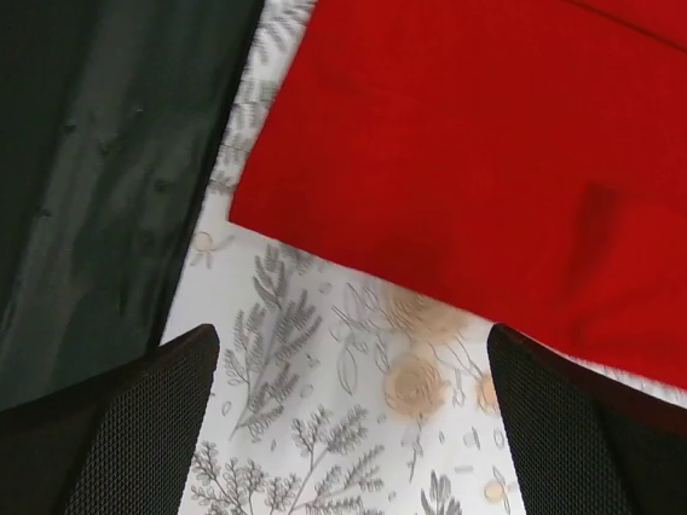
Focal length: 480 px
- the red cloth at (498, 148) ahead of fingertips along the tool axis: 99 millimeters
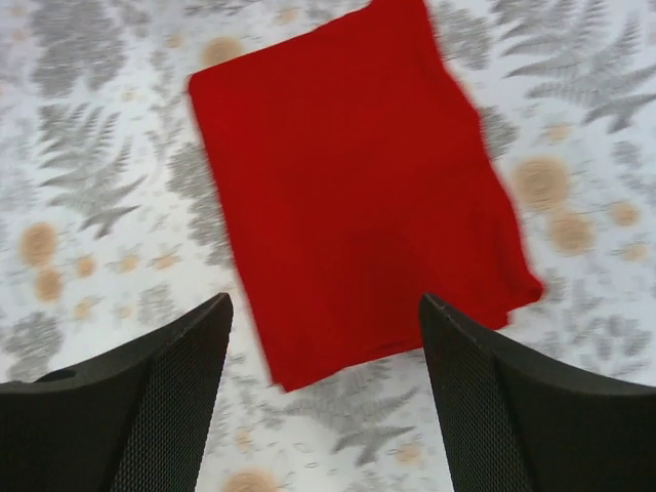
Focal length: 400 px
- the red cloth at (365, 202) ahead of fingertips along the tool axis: 141 millimeters
